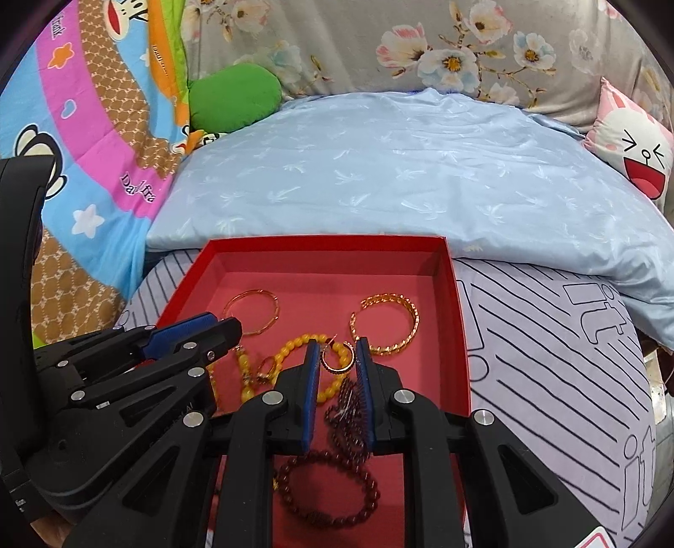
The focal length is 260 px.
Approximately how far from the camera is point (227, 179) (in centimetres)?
39.2

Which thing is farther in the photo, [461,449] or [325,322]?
[325,322]

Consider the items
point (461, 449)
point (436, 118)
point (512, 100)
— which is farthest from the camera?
point (512, 100)

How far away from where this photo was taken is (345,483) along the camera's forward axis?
0.134 m

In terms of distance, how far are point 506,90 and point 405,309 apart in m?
0.971

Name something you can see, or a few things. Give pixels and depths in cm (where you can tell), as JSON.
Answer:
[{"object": "red tray", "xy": [457, 337], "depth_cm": 15.6}, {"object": "twisted gold bangle", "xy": [386, 323]}, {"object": "striped sheet", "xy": [569, 358]}, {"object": "yellow bead bracelet", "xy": [303, 344]}]

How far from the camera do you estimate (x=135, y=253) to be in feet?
1.025

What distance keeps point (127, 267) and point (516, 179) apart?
0.607m

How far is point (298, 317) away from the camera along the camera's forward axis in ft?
0.766

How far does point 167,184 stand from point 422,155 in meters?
0.466

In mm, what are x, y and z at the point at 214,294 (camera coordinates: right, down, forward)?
(-137, 12, 266)

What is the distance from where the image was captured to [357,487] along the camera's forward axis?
0.131m

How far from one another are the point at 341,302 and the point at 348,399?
0.097m

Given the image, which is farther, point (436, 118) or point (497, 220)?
point (436, 118)

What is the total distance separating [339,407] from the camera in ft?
0.536

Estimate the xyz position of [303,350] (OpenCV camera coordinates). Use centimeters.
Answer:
(-2.8, 5.5, 21.1)

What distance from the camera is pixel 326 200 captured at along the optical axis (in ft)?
0.989

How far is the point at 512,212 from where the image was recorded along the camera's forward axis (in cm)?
25.0
